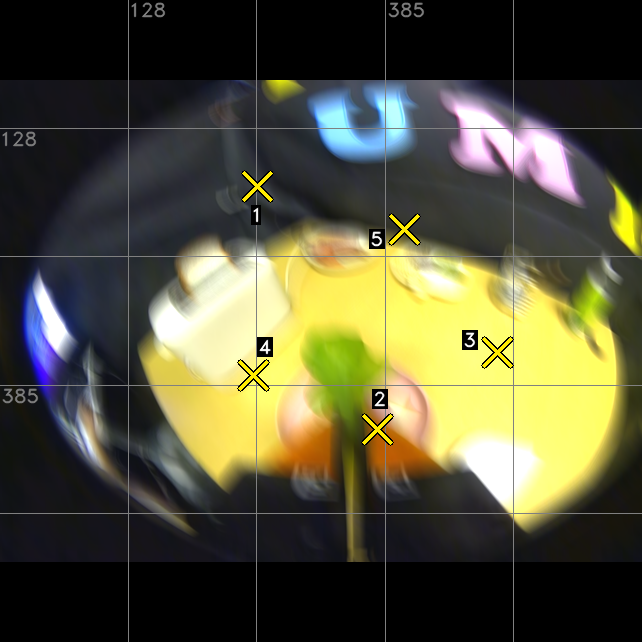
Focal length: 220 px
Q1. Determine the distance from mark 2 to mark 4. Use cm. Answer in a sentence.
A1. In the real scene, mark 2 and mark 4 are separated by 29.2 centimetres, point to point.

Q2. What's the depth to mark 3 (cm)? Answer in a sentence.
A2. The estimated depth of mark 3 from the camera is 27.9 centimetres.

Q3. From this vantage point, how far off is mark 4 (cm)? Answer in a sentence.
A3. The camera sees mark 4 at a depth of 36.1 centimetres.

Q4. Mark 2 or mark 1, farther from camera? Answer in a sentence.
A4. From the camera's viewpoint, the farther of mark 2 and mark 1 is mark 1.

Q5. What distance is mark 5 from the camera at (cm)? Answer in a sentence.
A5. The estimated depth of mark 5 from the camera is 59.4 centimetres.

